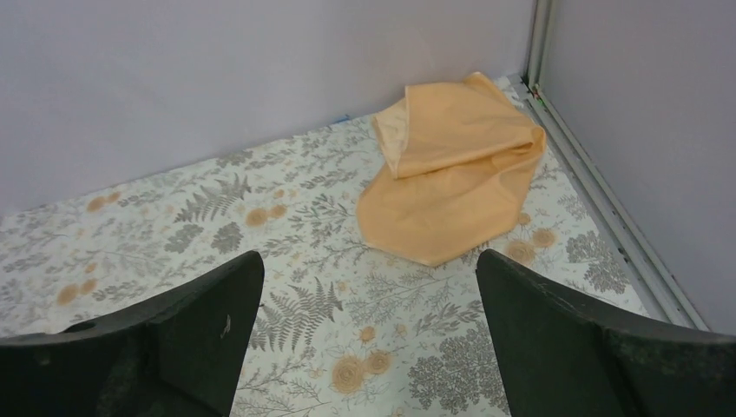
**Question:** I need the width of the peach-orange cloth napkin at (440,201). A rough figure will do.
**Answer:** Roughly 26 centimetres

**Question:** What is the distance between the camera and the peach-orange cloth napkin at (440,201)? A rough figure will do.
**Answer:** Roughly 59 centimetres

